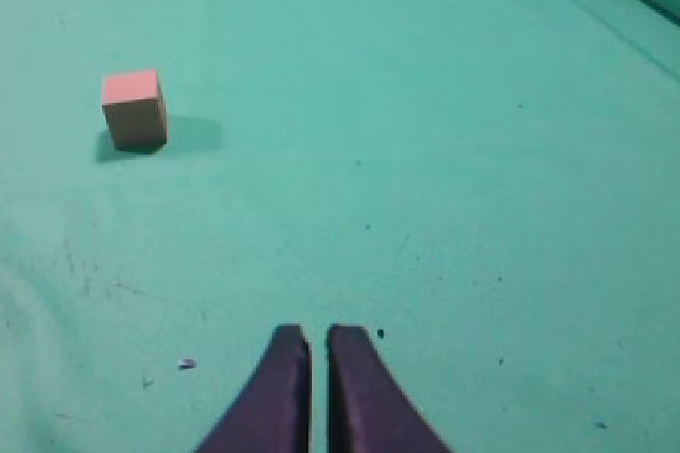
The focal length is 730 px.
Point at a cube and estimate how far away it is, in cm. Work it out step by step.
Position in the image: (132, 100)
Opposite edges: (129, 74), (139, 146)
Size in pixels = √((139 − 129)² + (146 − 74)²) = 73 px
Physical size ≈ 4.1 cm
Depth = focal length × physical size ÷ size in pixels = 730 × 4.1 ÷ 73 = 41.0 cm
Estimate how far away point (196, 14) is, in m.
0.54
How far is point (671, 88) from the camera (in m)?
0.41
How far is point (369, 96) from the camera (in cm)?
43.1
